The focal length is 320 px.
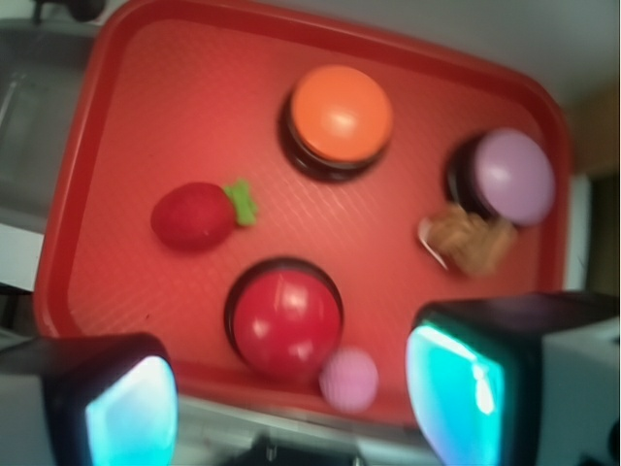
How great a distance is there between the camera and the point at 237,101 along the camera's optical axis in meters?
0.25

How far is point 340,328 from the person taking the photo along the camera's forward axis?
0.22 meters

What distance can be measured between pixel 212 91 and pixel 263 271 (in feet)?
0.48

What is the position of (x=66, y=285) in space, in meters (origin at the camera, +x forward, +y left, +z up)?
(0.222, 0.165, -0.035)

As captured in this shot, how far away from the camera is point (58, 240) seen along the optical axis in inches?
8.56

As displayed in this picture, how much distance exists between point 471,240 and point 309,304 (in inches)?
4.93

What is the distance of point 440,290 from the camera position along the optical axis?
0.825 feet

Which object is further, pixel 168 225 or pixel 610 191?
pixel 610 191

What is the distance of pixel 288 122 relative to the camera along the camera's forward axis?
0.750 ft

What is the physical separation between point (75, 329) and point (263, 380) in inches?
5.52

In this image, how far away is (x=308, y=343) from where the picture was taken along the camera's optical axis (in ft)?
0.68

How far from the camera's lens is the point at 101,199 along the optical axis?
23.3 centimetres

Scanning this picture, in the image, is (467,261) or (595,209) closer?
(467,261)

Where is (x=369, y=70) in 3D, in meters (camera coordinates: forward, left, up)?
(0.264, -0.063, 0.141)

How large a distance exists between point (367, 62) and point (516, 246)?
0.661 ft

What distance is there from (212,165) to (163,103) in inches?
2.50

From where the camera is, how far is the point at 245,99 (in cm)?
25.0

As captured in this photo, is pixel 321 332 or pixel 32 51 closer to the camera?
pixel 321 332

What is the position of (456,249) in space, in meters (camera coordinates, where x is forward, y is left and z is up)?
(0.231, -0.118, -0.009)

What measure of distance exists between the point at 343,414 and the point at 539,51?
1.079ft

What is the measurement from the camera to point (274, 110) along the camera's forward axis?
25.1 centimetres
